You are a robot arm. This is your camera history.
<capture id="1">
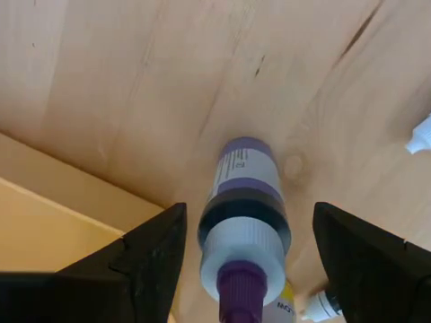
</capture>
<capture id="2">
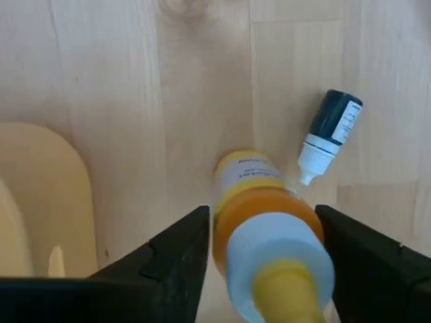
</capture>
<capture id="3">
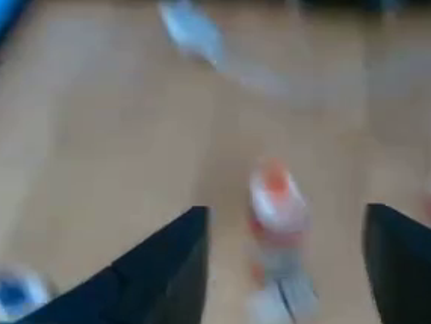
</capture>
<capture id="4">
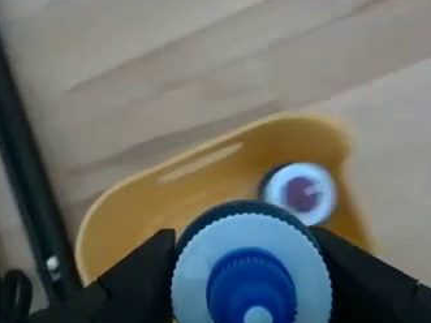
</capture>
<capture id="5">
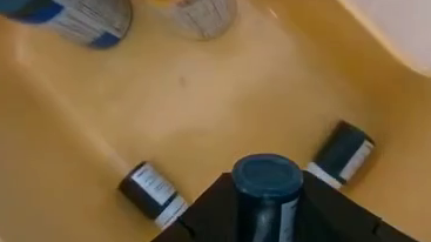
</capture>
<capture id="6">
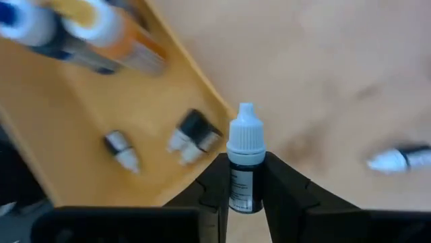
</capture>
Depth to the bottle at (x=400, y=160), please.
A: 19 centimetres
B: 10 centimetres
A
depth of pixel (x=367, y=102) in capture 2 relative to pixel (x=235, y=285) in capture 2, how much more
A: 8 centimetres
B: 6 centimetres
A
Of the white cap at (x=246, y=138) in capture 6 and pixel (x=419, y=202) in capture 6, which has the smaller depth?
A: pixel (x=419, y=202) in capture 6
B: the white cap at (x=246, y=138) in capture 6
B
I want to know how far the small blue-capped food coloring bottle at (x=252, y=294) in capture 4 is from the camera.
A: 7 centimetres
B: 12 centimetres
A
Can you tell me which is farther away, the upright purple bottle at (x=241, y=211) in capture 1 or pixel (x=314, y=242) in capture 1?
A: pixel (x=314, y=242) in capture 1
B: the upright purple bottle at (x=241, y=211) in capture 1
A
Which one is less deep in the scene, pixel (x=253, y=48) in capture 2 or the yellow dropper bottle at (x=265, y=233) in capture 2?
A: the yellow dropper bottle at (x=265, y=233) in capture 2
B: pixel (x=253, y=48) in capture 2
A
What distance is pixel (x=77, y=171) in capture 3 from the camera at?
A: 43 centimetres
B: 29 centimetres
A
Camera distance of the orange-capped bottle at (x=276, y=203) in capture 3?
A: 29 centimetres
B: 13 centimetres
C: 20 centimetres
A
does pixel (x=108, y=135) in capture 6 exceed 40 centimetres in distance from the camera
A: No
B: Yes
A
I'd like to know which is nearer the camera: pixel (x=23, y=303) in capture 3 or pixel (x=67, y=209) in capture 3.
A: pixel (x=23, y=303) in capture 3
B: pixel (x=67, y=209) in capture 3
A
